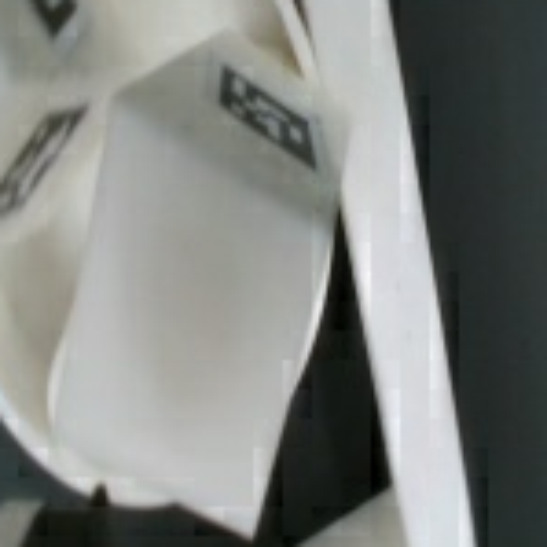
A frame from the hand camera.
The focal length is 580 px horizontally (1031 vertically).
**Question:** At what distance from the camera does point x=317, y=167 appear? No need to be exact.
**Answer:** The depth is 110 mm.

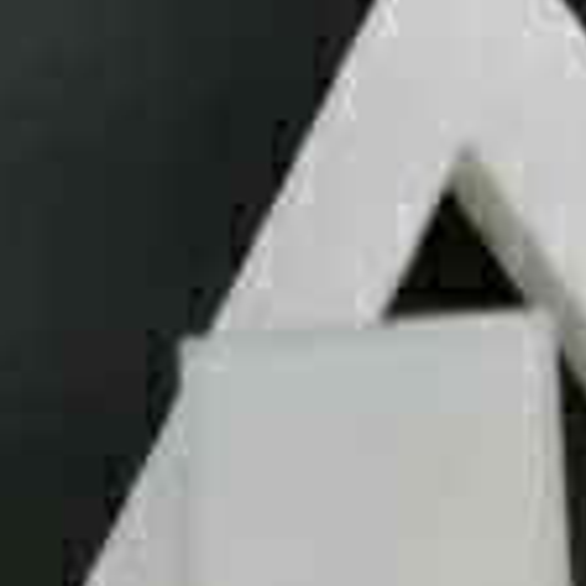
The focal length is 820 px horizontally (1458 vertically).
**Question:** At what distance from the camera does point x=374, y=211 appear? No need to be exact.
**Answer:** The depth is 136 mm.

